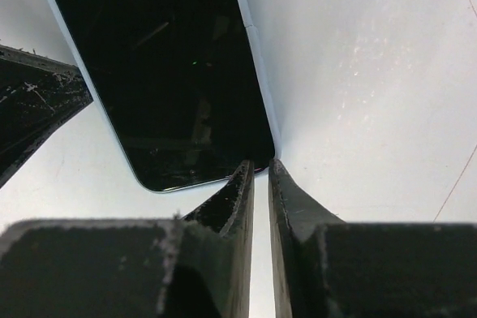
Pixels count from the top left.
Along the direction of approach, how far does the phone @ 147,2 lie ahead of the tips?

Still 36 millimeters.

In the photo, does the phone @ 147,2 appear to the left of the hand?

Yes

